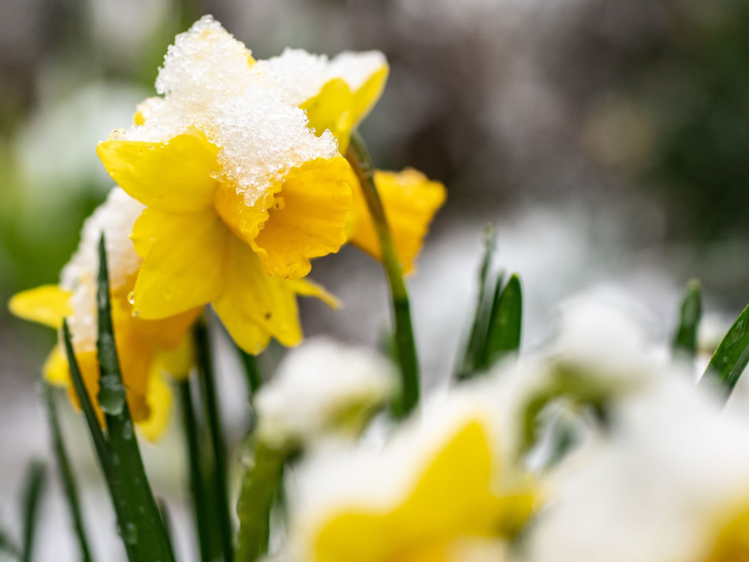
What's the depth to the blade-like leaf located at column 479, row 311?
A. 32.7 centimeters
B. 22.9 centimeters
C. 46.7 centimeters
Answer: B
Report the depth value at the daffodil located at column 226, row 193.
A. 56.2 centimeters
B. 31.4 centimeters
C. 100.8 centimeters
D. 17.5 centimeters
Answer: D
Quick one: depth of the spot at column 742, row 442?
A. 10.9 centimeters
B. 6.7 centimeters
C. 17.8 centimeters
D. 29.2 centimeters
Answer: A
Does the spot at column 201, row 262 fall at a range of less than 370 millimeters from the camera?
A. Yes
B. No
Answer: A
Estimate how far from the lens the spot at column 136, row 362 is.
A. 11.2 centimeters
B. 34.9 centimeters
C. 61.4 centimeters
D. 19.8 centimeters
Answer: D
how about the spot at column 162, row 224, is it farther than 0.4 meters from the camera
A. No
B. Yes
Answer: A
